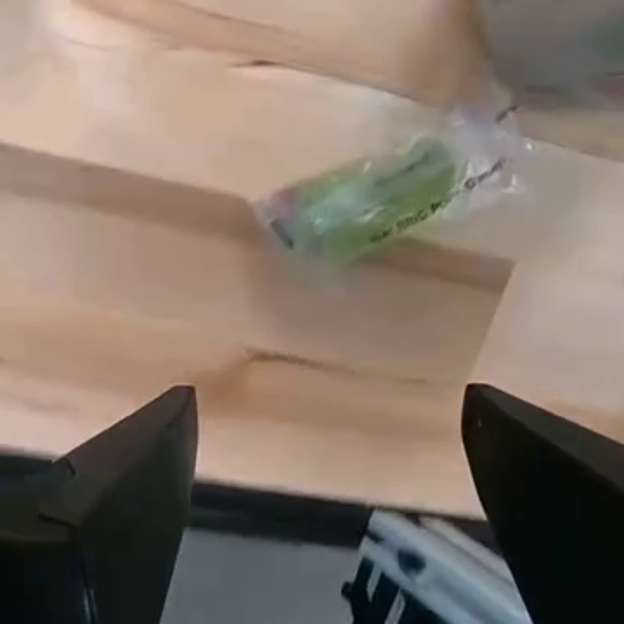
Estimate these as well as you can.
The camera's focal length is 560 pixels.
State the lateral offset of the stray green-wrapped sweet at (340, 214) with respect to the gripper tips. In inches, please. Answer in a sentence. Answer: My estimate is 0.2 inches right.
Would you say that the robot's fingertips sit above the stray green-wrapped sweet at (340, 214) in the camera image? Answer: No.
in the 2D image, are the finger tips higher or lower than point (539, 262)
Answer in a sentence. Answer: The finger tips are lower in the 2D image.
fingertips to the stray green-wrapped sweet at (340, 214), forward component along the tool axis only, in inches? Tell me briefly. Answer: Approximately 2.6 inches.
